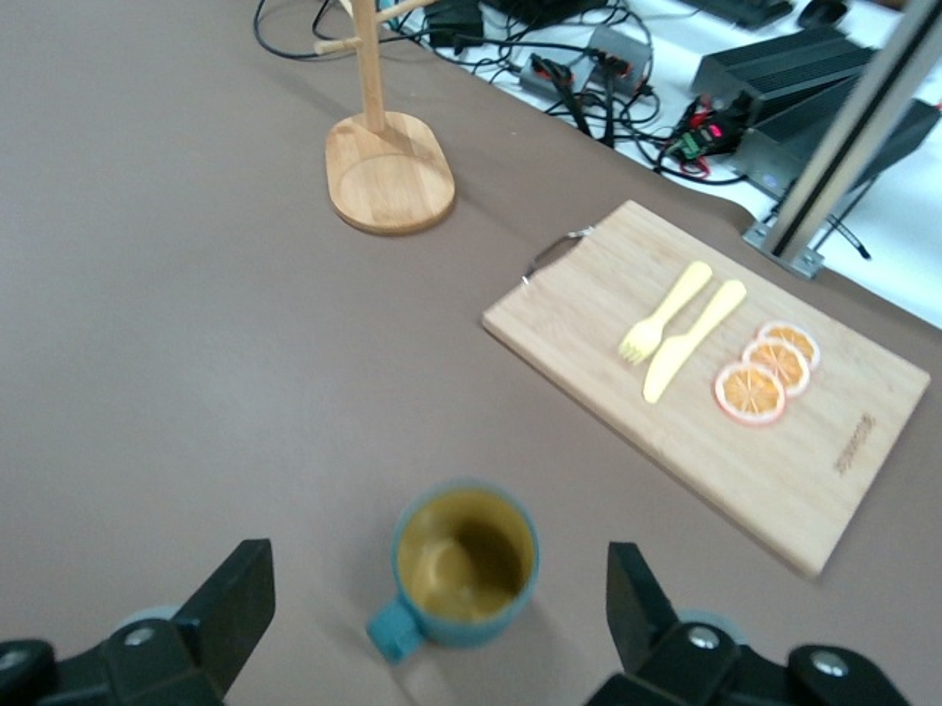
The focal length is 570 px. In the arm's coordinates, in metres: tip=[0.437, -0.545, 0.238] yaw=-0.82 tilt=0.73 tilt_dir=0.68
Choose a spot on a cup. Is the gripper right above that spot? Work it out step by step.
Cup: pixel (464, 565)
Going straight down, the gripper lands at: (441, 685)
Gap right in the image ≈ 0.015 m
Gap up in the image ≈ 0.073 m
Image right, in the arm's axes = (cos(yaw), sin(yaw)) = (cos(-0.82), sin(-0.82)) = (0.682, -0.731)
Image up, in the arm's axes = (-sin(yaw), cos(yaw)) = (0.731, 0.682)
Move = gap right × image right + gap up × image up = 0.015 × (0.682, -0.731) + 0.073 × (0.731, 0.682) = (0.064, 0.039) m
Target = tip + move = (0.437, -0.545) + (0.064, 0.039) = (0.501, -0.506) m
Distance to move = √(0.064² + 0.039²) = 0.075 m
Lined up (within 0.02 m)? 0.075 ≥ 0.02, so no
